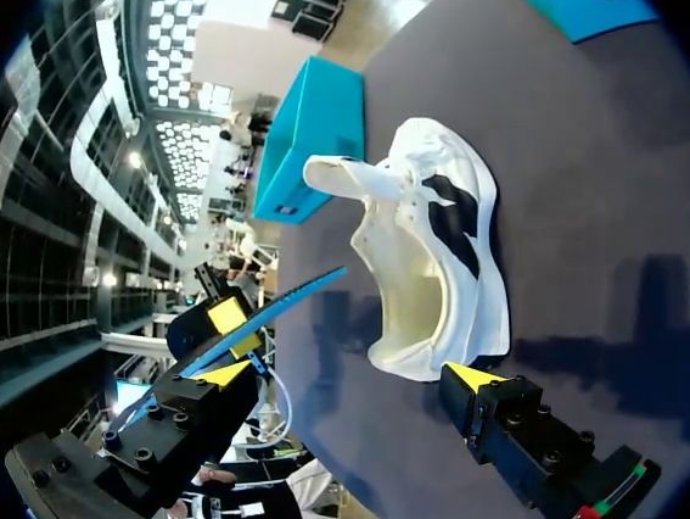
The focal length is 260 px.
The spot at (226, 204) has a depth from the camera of 638 cm.
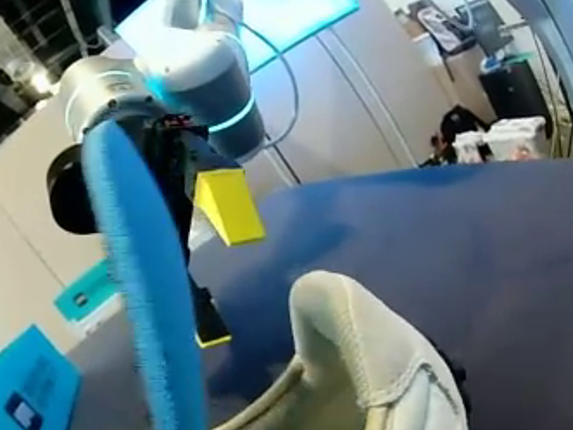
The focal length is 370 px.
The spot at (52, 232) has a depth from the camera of 192 cm.
